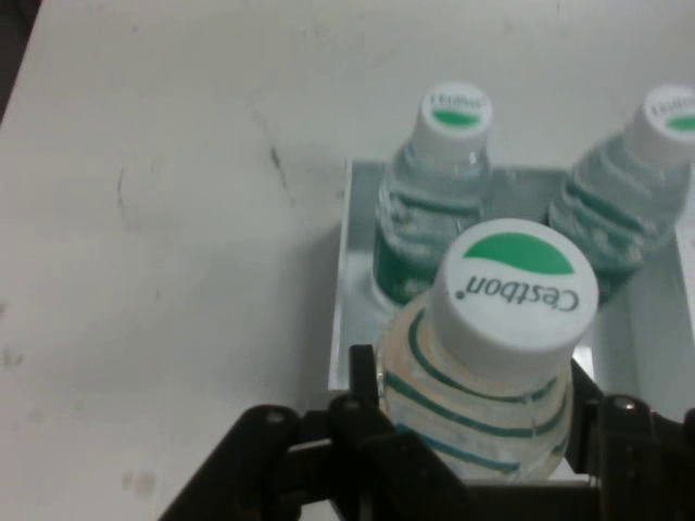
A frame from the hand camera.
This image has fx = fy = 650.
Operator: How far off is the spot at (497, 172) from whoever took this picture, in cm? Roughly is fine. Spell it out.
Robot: Forty-three centimetres
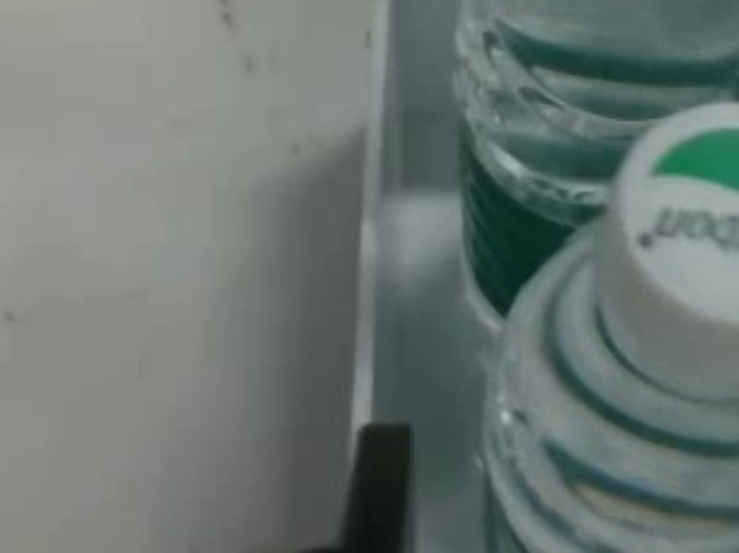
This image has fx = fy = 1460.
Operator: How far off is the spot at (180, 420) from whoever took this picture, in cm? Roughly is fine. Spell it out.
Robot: Thirty-seven centimetres
